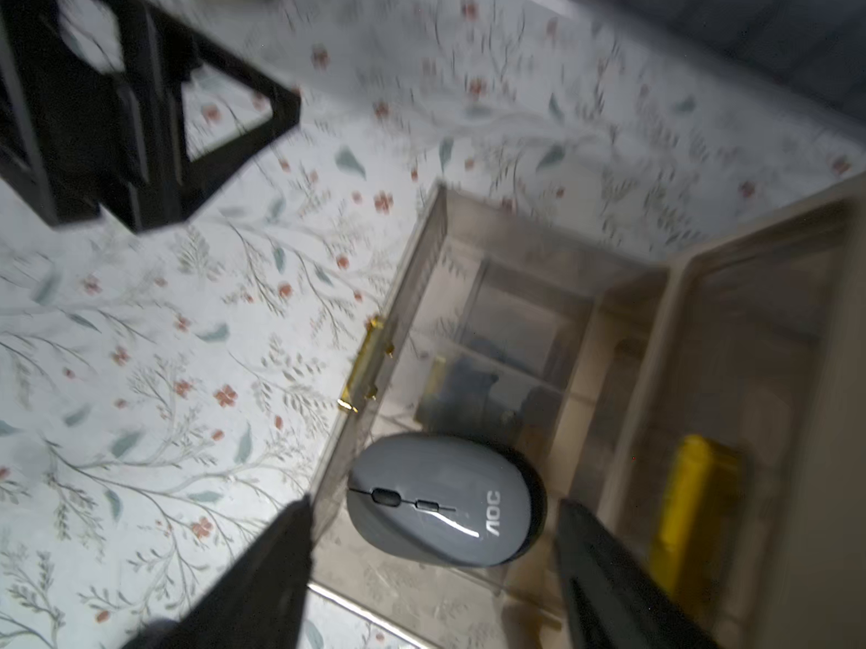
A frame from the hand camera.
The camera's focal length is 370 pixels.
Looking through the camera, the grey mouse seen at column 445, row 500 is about 19.7 centimetres away.
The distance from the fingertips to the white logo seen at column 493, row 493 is 11.3 centimetres.
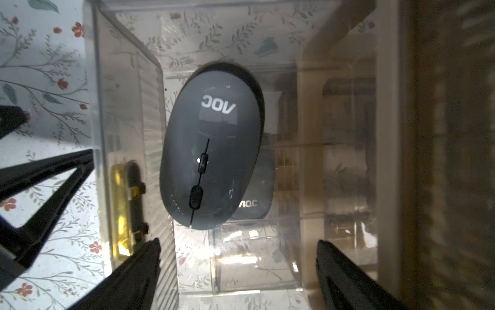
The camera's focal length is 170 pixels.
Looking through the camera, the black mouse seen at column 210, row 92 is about 11.0 centimetres away.
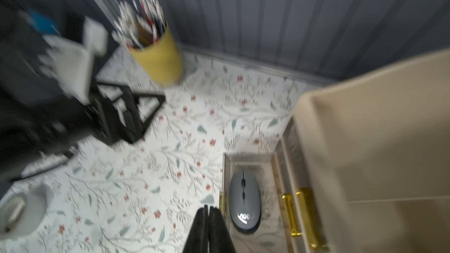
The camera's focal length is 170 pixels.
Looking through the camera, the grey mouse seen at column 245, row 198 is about 32.4 centimetres away.
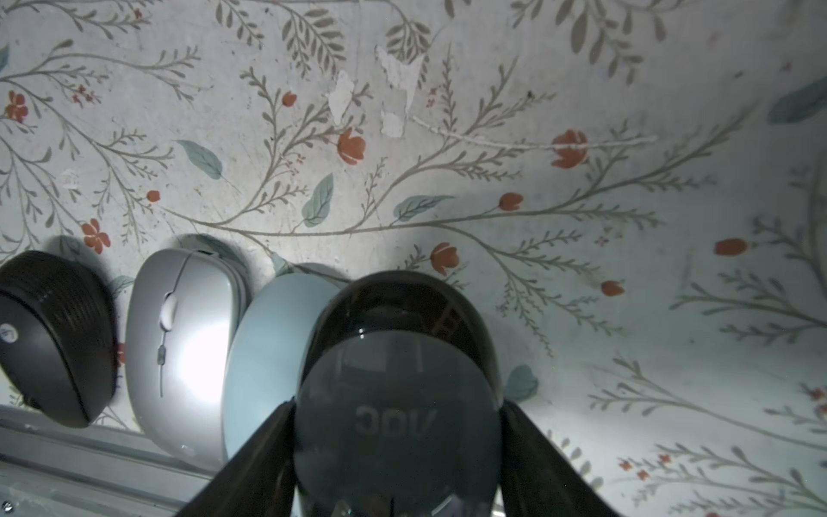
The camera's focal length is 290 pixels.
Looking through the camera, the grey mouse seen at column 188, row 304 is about 13.2 centimetres away.
